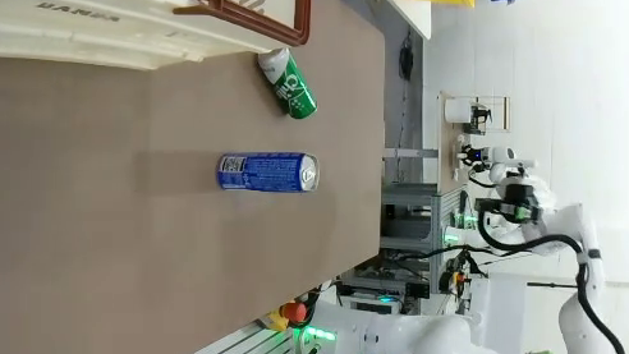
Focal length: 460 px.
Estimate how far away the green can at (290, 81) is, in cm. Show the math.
Actual span ≈ 5.2 cm
Edge pixels: (273, 90), (303, 75)
Apparent span = √((303 − 273)² + (90 − 75)²) = 34 px
Distance from the camera = focal length × actual span / apparent span = 460 × 5.2 / 34 = 70.4 cm
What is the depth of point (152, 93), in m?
0.467
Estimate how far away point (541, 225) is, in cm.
106.7
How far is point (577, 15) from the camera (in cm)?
369.0
